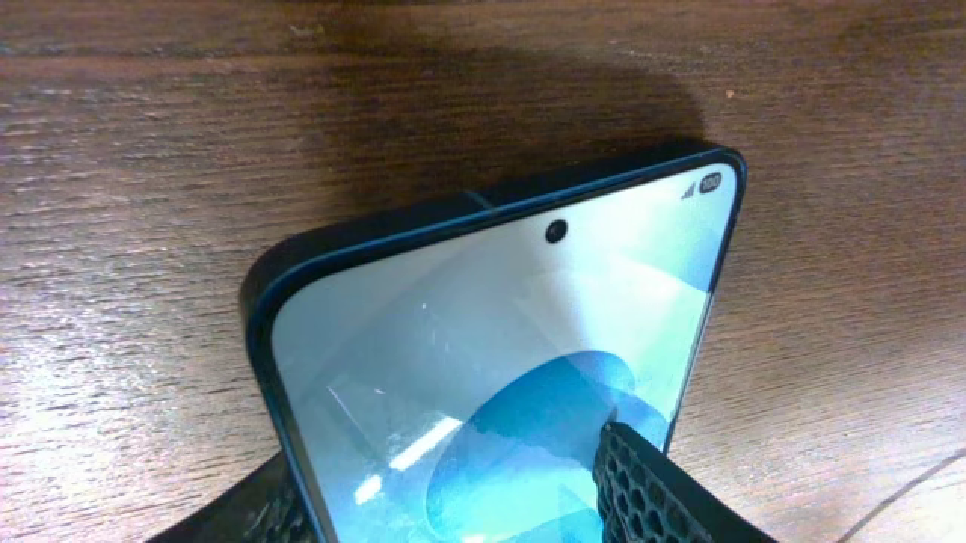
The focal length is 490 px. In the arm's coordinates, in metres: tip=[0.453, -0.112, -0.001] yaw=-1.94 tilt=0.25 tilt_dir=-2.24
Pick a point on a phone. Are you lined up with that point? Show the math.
Phone: pixel (474, 323)
Going straight down, the gripper lands at: (479, 445)
Gap right in the image ≈ -0.001 m
Gap up in the image ≈ 0.034 m
Image right, in the arm's axes = (cos(yaw), sin(yaw)) = (cos(-1.94), sin(-1.94)) = (-0.361, -0.933)
Image up, in the arm's axes = (-sin(yaw), cos(yaw)) = (0.933, -0.361)
Move = gap right · image right + gap up · image up = -0.001 · (-0.361, -0.933) + 0.034 · (0.933, -0.361) = (0.032, -0.011) m
Goal = tip + move = (0.453, -0.112) + (0.032, -0.011) = (0.485, -0.123) m
Length of the move = √(0.032² + (-0.011)²) = 0.034 m
Lined up (within 0.02 m)? 0.034 ≥ 0.02, so no
